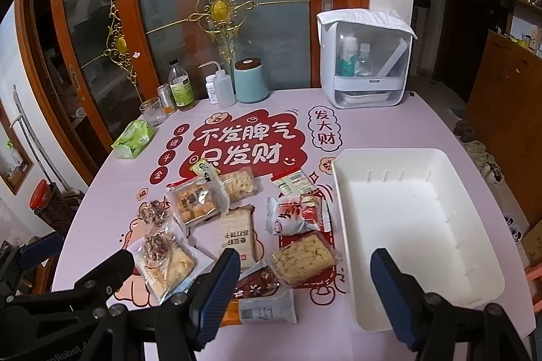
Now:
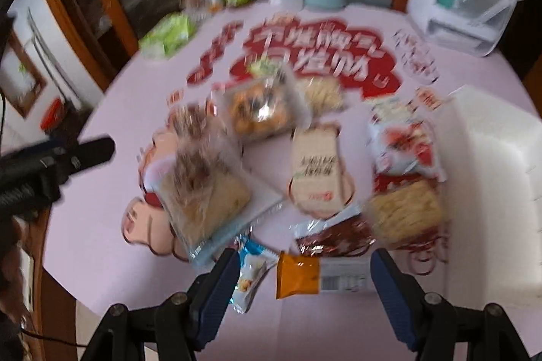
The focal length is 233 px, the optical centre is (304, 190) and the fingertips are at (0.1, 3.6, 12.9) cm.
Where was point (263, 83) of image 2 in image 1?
[196, 183]
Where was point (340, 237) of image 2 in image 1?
[252, 283]
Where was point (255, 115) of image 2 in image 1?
[193, 206]
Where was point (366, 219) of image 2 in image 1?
[271, 269]
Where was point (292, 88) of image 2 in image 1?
[215, 184]
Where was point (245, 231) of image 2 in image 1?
[192, 285]
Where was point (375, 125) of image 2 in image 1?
[278, 200]
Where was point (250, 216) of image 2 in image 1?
[194, 276]
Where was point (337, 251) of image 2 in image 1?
[252, 293]
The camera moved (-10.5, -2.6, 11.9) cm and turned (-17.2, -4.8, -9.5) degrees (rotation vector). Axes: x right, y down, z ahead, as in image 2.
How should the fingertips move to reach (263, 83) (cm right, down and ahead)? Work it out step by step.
Match in image 1: (196, 183)
Lens distortion: too large to triangulate
Depth by eye ~ 28.8 cm
Right of the camera ~ -5.6 cm
Down from the camera ~ -14.3 cm
Offset = (right, down, depth) - fingertips = (-5.6, -14.3, 28.8) - (0.1, 3.6, 12.9) = (-5.7, -17.9, 15.9) cm
Between the fingers? no
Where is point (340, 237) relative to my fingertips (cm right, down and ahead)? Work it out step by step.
Match in image 1: (252, 283)
Lens distortion: too large to triangulate
Depth by eye ~ 25.4 cm
Right of the camera ~ 4.0 cm
Down from the camera ~ 5.3 cm
Offset = (right, down, depth) - fingertips = (4.0, 5.3, 25.4) - (0.1, 3.6, 12.9) = (3.9, 1.7, 12.5) cm
Between the fingers? no
